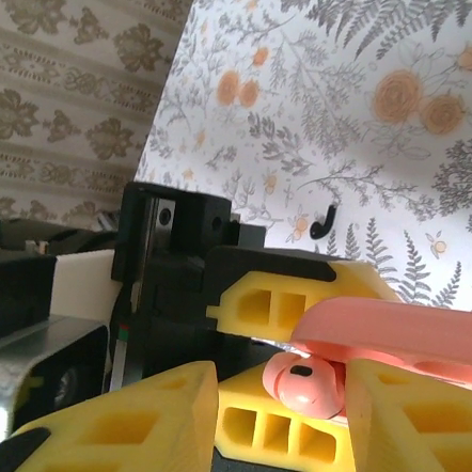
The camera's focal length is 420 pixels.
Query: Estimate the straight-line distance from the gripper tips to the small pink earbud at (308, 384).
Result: ~1.2 centimetres
